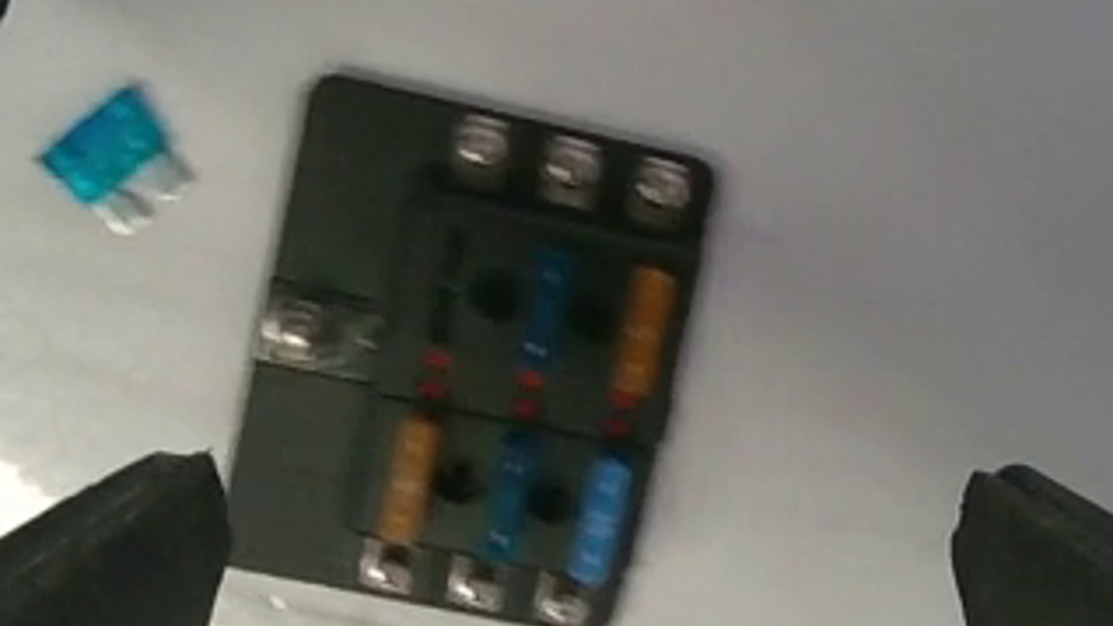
Hey, how wide's the blue fuse at (120,166) (cm)? Don't use digits. Answer: Two centimetres.
